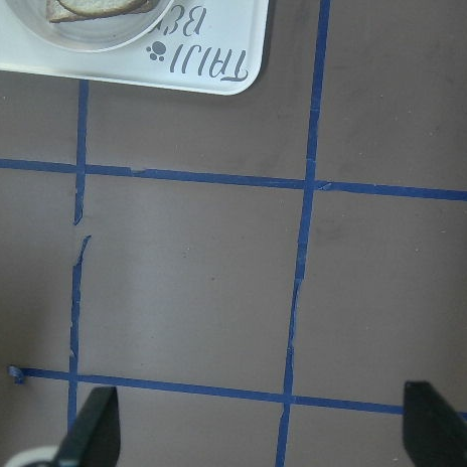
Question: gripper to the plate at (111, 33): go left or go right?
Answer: Left, I think.

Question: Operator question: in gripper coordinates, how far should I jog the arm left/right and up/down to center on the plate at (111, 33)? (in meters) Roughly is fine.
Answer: Shift 0.13 meters left and 0.23 meters up.

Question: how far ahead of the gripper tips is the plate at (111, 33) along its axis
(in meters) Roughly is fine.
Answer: 0.35 meters or so.

